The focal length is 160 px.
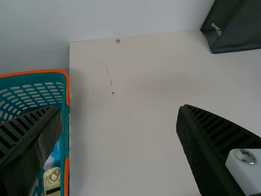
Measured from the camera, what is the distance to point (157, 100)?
1.521ft

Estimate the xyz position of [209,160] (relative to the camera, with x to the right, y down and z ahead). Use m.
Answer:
(0.036, 0.029, 0.071)

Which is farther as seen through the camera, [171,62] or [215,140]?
[171,62]

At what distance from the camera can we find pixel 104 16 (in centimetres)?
49.7

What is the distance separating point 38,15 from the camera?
17.92 inches

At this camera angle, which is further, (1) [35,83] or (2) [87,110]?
(1) [35,83]

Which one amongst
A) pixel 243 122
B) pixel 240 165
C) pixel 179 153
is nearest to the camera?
pixel 240 165

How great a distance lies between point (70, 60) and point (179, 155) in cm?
43.5

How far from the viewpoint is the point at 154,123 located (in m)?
0.432

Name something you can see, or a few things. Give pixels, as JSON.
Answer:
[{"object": "basket", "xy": [64, 126]}]

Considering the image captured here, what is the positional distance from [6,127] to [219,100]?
0.503 meters

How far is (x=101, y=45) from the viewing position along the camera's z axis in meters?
0.555

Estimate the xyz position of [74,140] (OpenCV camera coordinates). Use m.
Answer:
(-0.144, 0.115, 0.409)

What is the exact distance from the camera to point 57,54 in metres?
0.591

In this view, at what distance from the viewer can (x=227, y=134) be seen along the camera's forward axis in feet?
0.263

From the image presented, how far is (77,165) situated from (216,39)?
56.0 centimetres

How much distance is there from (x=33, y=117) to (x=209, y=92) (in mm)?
485

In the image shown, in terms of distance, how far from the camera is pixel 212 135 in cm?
8.2
